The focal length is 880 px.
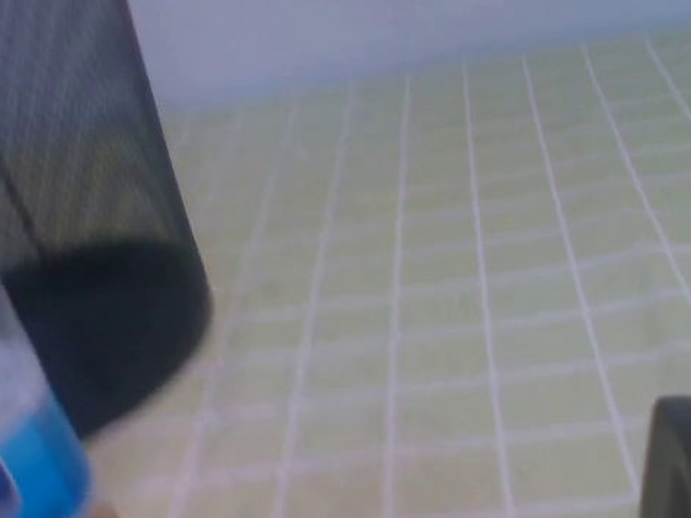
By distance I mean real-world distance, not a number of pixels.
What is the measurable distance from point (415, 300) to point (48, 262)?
0.227 m

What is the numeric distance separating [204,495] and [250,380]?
7.8 cm

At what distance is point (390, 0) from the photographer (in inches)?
28.81

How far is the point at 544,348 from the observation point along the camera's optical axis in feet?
1.429

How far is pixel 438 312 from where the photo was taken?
1.583 feet

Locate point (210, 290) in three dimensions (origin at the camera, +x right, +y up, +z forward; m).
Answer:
(-0.081, -0.019, 0.536)

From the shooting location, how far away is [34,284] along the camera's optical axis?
0.541 metres

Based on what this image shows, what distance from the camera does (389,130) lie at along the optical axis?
27.54 inches

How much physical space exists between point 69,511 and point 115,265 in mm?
238

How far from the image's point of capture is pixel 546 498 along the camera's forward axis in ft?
1.169

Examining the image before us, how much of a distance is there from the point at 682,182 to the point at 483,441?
0.789 ft

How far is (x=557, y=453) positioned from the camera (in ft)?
1.230

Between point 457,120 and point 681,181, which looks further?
point 457,120

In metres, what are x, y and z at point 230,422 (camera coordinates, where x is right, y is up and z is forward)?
(-0.058, -0.083, 0.447)

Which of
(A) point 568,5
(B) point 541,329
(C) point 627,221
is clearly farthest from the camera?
(A) point 568,5

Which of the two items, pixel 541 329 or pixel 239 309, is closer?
pixel 541 329

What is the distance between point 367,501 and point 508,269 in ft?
0.579

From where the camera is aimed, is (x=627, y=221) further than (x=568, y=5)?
No

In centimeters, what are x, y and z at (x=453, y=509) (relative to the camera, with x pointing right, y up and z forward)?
(4.5, -10.5, 36.4)

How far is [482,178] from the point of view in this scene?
59.9 centimetres

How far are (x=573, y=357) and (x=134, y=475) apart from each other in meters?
0.222

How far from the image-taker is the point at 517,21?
728mm

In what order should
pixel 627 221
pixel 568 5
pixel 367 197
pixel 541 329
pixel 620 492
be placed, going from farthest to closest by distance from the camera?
1. pixel 568 5
2. pixel 367 197
3. pixel 627 221
4. pixel 541 329
5. pixel 620 492
